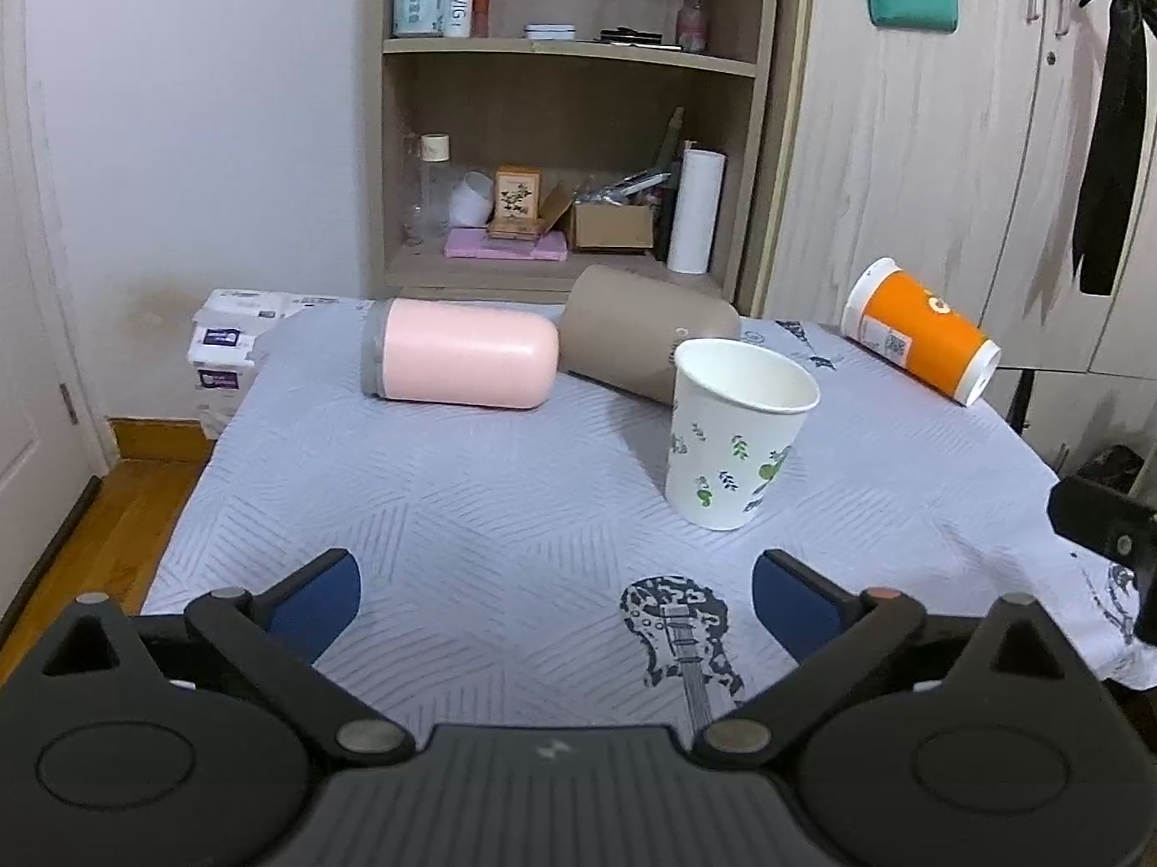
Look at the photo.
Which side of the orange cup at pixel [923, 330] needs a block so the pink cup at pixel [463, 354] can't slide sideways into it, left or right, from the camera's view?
Left

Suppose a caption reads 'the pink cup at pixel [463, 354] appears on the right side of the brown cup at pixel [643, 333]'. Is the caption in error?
Yes

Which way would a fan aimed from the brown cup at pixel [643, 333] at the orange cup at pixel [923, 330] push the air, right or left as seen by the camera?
Right

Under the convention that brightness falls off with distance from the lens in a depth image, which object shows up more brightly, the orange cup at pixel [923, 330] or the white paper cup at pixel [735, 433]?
The white paper cup

